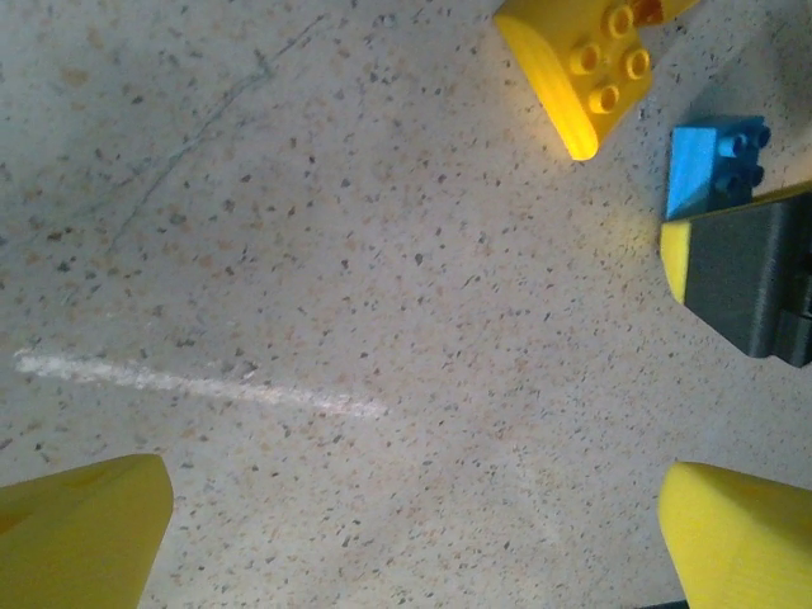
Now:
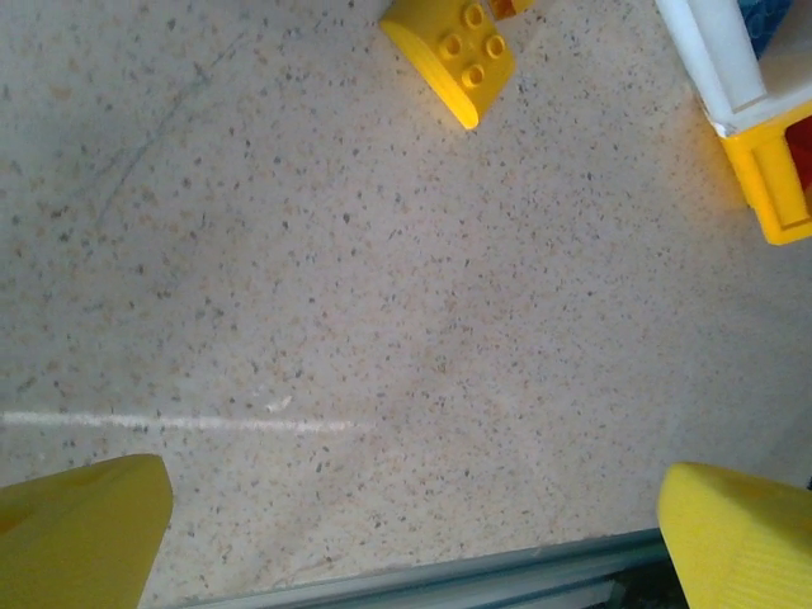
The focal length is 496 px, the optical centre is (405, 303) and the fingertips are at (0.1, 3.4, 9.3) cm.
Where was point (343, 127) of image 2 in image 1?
[430, 147]
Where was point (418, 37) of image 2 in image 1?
[544, 42]
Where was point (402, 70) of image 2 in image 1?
[512, 80]
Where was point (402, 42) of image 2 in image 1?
[519, 45]
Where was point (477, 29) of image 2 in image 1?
[620, 40]
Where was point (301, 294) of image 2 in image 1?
[352, 348]
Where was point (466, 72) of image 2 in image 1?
[596, 94]
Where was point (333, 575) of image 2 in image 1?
out of view
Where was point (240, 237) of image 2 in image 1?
[288, 277]
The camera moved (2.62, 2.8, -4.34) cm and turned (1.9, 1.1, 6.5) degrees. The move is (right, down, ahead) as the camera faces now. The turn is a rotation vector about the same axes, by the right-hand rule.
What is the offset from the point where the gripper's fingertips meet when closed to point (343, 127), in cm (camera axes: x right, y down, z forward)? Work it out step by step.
Same point in image 1: (430, 147)
Lens distortion: small
With the camera's turn undone = (430, 147) rotated by (-1.9, -1.1, -6.5) degrees = (404, 164)
Disparity in x = 404 − 343 = 61 px
Pixels from centre = 404 − 405 = -1 px
Depth = (focal length × move right − pixels from centre × move ahead) ÷ disparity = (496 × 2.62 − (-1) × (-4.34)) ÷ 61 = (1299.52 − 4.34) ÷ 61 = 1295.18 ÷ 61 = 21.2 cm
Right of the camera = (x − centre x) × depth ÷ focal length = (343 − 405) × 21.2 ÷ 496 = -2.6 cm
Down from the camera = (y − centre y) × depth ÷ focal length = (127 − 303) × 21.2 ÷ 496 = -7.5 cm
From the fingertips = (right, down, depth) − fingertips = (-2.6, -7.5, 21.2) − (0.1, 3.4, 9.3) = (-2.7, -10.9, 11.9) cm
Would closing now pinch that exact spot? no
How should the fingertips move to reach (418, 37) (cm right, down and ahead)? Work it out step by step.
Same point in image 1: (544, 42)
Lens distortion: small
With the camera's turn undone = (544, 42) rotated by (-1.9, -1.1, -6.5) degrees = (503, 51)
Disparity in x = 503 − 418 = 85 px
Pixels from centre = 503 − 405 = 98 px
Depth = (focal length × move right − pixels from centre × move ahead) ÷ disparity = (496 × 2.62 − 98 × (-4.34)) ÷ 85 = (1299.52 − (-425.32)) ÷ 85 = 1724.84 ÷ 85 = 20.3 cm
Right of the camera = (x − centre x) × depth ÷ focal length = (418 − 405) × 20.3 ÷ 496 = 0.5 cm
Down from the camera = (y − centre y) × depth ÷ focal length = (37 − 303) × 20.3 ÷ 496 = -10.9 cm
From the fingertips = (right, down, depth) − fingertips = (0.5, -10.9, 20.3) − (0.1, 3.4, 9.3) = (0.4, -14.3, 11.0) cm
Would closing now pinch that exact spot? no
